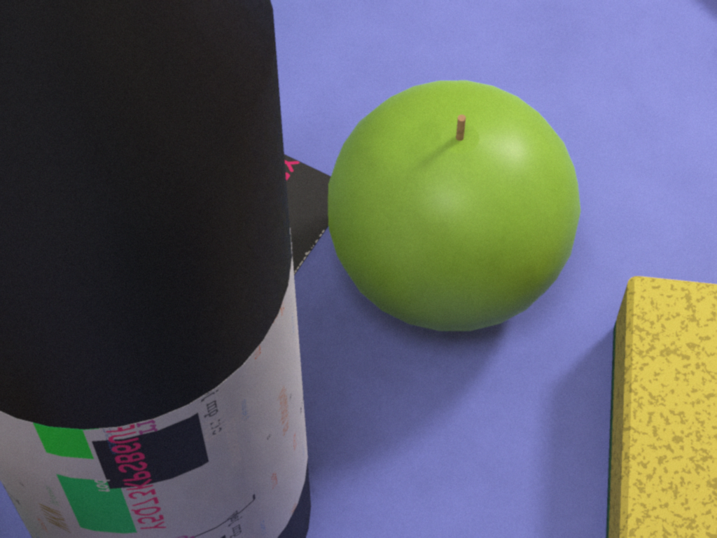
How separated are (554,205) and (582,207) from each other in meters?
0.078

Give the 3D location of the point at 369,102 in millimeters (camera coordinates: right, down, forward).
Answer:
(4, -64, 554)

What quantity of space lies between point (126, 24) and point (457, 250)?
0.222 m

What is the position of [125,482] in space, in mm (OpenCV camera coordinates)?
(-55, 50, 340)

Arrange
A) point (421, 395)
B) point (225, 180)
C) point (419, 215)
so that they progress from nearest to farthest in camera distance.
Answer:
point (225, 180)
point (419, 215)
point (421, 395)

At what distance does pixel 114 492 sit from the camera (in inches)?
13.58

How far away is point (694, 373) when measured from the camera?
45.7cm

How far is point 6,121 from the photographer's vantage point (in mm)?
237

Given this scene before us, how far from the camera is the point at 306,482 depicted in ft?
1.443

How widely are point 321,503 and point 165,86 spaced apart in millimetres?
250

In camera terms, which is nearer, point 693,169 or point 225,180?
point 225,180

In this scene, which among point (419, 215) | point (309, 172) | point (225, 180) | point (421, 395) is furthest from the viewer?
point (309, 172)

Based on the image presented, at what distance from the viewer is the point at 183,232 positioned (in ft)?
0.867

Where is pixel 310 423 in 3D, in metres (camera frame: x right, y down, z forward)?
(-0.016, 0.052, 0.485)

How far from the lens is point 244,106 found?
26.0 centimetres

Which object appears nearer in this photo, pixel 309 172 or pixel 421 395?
pixel 421 395

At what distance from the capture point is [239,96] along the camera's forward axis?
10.19 inches

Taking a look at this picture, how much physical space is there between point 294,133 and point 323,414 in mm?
117

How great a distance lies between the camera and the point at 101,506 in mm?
353

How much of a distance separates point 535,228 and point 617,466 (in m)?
0.079

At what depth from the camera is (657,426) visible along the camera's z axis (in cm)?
44.7

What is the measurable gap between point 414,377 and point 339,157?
0.080m

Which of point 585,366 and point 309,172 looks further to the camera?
point 309,172
